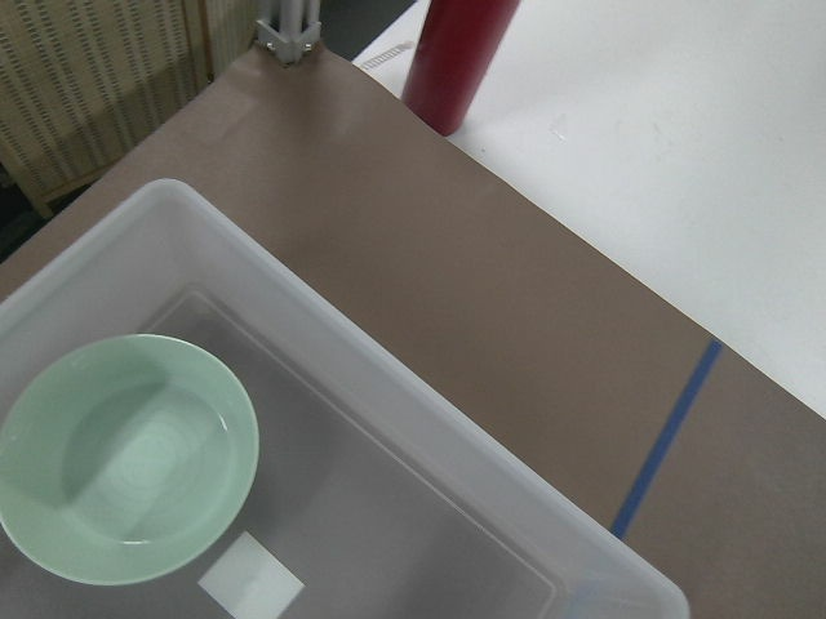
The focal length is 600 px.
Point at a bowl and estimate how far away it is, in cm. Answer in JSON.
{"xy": [130, 439], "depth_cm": 33.6}
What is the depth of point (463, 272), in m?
0.41
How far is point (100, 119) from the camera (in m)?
1.11
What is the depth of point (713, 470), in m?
0.41
